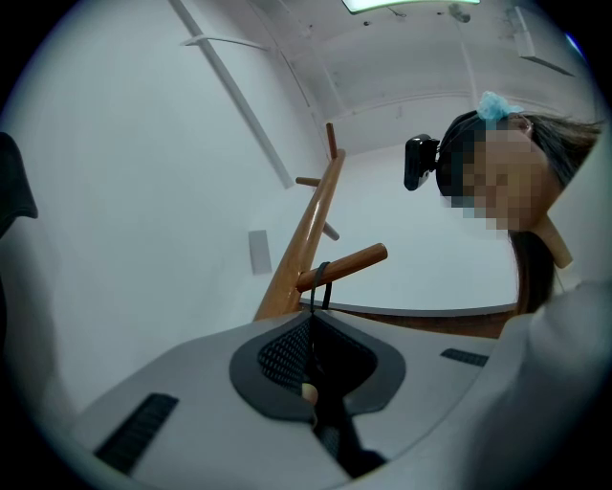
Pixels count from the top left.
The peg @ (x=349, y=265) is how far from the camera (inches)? 5.2
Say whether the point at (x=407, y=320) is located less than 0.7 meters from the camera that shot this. yes
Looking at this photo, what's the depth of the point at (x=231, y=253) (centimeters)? 65.9
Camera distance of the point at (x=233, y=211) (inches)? 26.3
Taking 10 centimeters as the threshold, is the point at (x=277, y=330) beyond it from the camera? no
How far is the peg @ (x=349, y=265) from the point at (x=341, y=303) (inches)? 16.8
